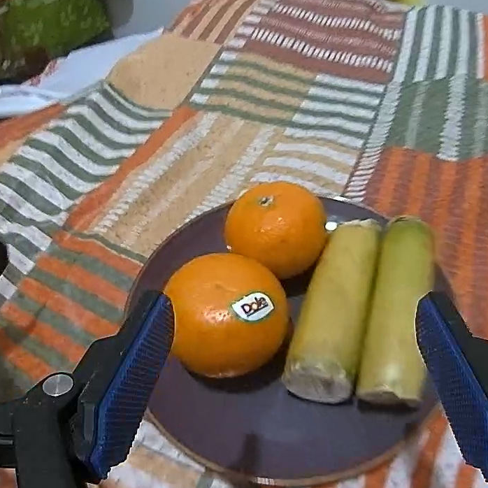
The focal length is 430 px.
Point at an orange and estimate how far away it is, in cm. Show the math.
Location: (228, 302)
Edge pixels: (220, 254), (236, 375)
Size in pixels = sqrt((236 - 220)^2 + (375 - 254)^2) = 122 px
Physical size: about 6.2 cm
Depth = focal length * physical size / size in pixels = 430 * 6.2 / 122 = 21.9 cm
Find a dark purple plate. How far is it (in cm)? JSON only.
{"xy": [244, 428], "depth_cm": 20.1}
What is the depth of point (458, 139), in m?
0.373
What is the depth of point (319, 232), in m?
0.254
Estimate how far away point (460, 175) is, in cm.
33.9
